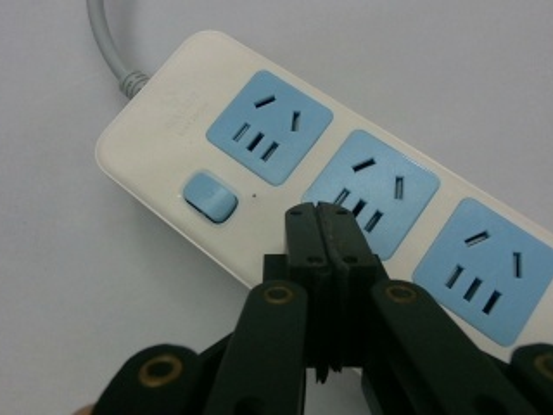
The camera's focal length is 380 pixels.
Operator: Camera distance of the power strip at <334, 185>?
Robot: 12.4 cm
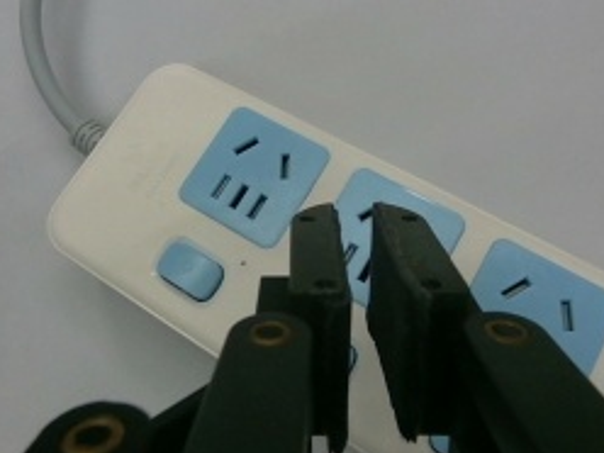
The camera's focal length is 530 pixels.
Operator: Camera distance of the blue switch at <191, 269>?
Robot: 14.7 cm
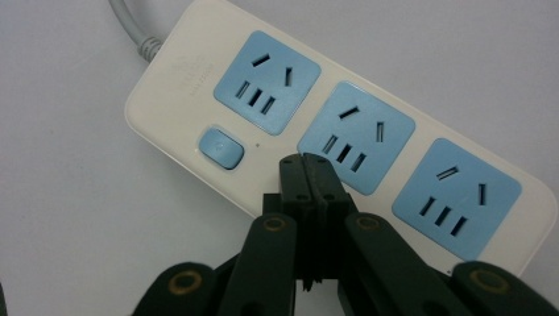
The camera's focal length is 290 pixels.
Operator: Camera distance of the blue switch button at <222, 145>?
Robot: 11.6 cm
